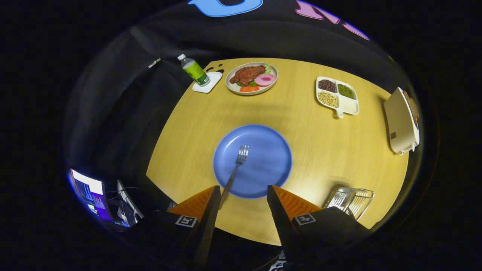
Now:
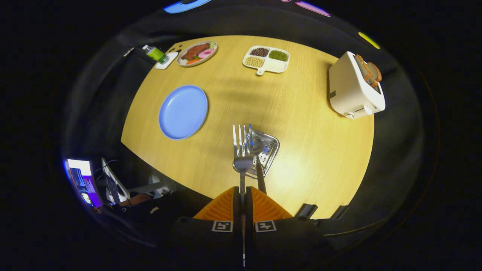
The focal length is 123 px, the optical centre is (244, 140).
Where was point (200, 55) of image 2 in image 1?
[257, 80]
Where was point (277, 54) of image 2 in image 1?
[344, 89]
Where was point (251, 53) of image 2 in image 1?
[320, 87]
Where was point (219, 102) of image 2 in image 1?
[302, 151]
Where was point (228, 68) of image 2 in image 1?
[300, 104]
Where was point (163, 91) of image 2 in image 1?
[210, 125]
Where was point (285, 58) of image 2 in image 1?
[353, 95]
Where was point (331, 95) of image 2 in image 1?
[391, 136]
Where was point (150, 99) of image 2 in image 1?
[190, 133]
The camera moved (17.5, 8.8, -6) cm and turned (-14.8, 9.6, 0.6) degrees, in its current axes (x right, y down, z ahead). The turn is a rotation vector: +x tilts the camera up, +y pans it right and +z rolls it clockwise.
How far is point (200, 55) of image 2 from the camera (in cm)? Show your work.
In image 1: (257, 80)
Lens distortion: too large to triangulate
Depth ≈ 39.0 cm
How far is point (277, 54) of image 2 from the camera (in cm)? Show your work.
In image 1: (344, 89)
Lens distortion: too large to triangulate
Depth ≈ 33.9 cm
